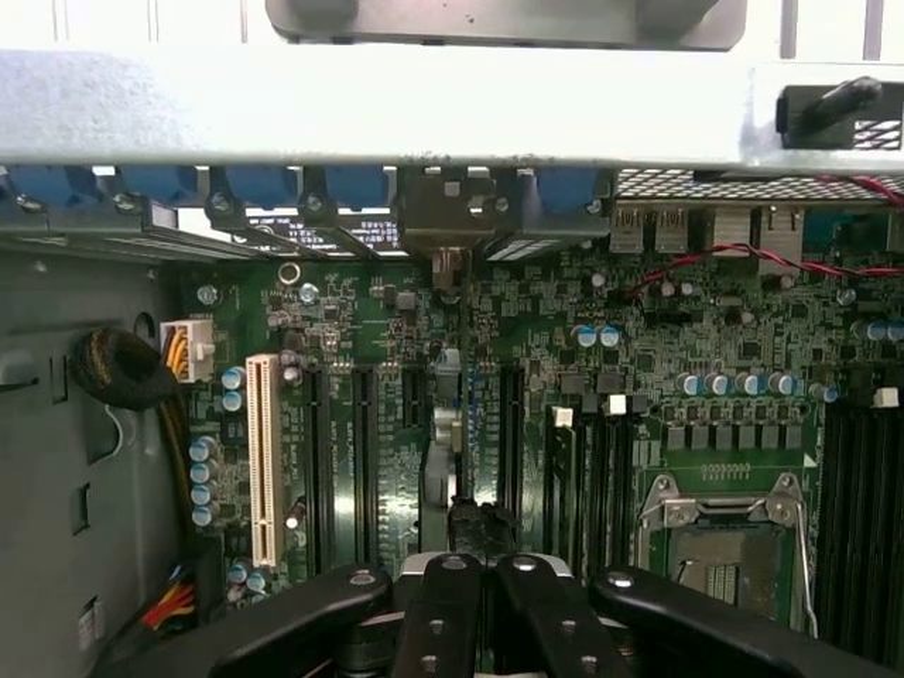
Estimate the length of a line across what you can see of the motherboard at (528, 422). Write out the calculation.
Real size ≈ 27.4 cm
Endpoints: (191, 422), (825, 422)
Apparent size = 825 - 191 = 634 px
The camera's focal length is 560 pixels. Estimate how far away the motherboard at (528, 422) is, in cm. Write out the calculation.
Distance = focal length × real size / apparent size = 560 × 27.4 / 634 = 24.2 cm
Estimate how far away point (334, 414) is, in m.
0.234
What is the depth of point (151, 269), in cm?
21.5
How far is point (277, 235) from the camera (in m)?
0.147
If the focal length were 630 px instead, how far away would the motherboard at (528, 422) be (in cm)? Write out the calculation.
Distance = focal length × real size / apparent size = 630 × 27.4 / 634 = 27.2 cm
